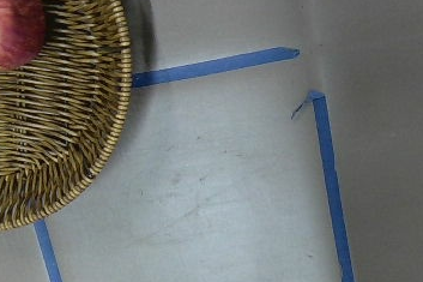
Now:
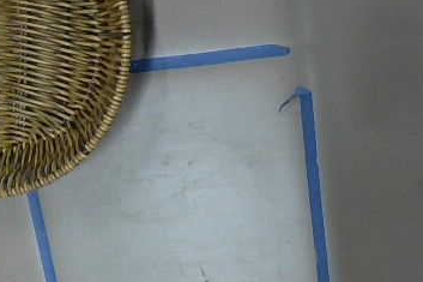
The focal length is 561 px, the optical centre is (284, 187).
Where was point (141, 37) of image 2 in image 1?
[142, 50]
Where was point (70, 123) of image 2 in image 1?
[73, 145]
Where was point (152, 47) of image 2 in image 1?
[154, 59]
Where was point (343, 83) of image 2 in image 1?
[358, 83]
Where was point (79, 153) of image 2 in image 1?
[84, 177]
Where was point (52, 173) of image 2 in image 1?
[57, 200]
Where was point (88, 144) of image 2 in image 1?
[92, 167]
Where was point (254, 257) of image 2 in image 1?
[275, 274]
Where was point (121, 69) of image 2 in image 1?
[122, 84]
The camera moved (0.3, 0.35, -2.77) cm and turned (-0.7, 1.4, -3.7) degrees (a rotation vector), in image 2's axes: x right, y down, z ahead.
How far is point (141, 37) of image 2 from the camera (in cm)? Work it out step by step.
Same point in image 1: (142, 50)
Lens distortion: small
Corrected for the turn = (142, 50) rotated by (0.7, -1.4, 3.7) degrees = (136, 32)
Parallax in x = 136 - 141 = -5 px, too small to triangulate
Depth by eye ≈ 43.7 cm
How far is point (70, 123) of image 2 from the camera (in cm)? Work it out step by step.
Same point in image 1: (73, 145)
Lens distortion: small
Corrected for the turn = (73, 145) rotated by (0.7, -1.4, 3.7) degrees = (60, 124)
Parallax in x = 60 - 70 = -10 px
Pixels from centre = 60 - 284 = -224 px
Depth = (focal length * move right - pixels from centre * move ahead) / parallax = (561 * 0.3 - (-224) * (-2.77)) / (-10) = (168.3 - 620.48) / (-10) = -452.18 / (-10) = 45.2 cm
